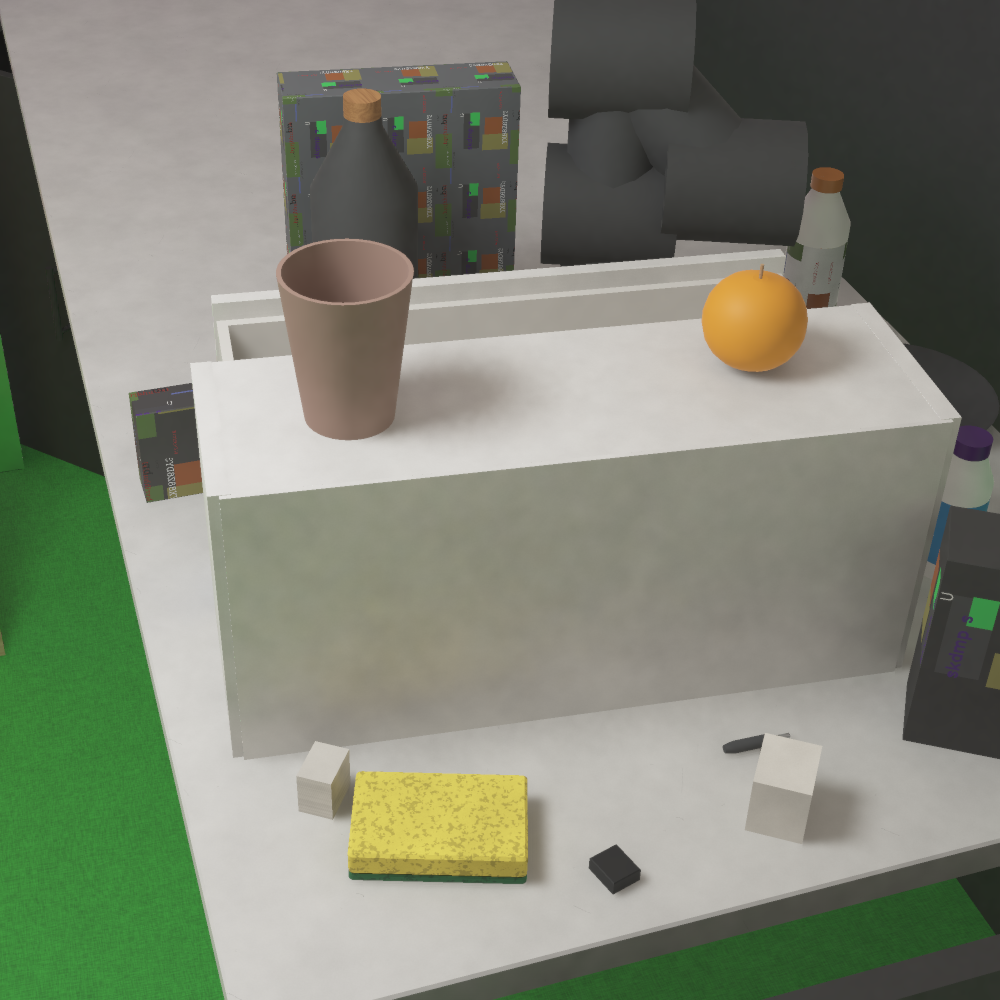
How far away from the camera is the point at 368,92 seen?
1.269 m

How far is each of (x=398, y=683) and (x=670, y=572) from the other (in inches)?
7.91

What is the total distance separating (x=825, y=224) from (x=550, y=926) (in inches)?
31.33

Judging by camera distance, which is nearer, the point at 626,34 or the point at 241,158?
the point at 626,34

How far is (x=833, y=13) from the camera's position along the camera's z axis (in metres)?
1.951

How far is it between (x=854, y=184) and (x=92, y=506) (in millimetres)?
1310

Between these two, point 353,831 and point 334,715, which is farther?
point 334,715

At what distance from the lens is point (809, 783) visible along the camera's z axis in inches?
41.22

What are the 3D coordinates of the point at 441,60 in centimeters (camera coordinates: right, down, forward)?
(-7.8, -58.7, 214.6)

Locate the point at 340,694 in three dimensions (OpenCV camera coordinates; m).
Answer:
(-0.109, 0.133, 1.096)

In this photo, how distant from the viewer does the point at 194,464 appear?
133.8 centimetres

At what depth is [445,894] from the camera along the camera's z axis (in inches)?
40.33

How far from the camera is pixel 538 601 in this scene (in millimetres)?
1085

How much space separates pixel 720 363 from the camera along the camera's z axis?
1.121 metres

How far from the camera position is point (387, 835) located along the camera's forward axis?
3.379 ft

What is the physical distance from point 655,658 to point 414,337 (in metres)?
0.316

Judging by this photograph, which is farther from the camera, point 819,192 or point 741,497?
point 819,192

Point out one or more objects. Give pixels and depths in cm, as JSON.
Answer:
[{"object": "block", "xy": [323, 780], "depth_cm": 105.4}]
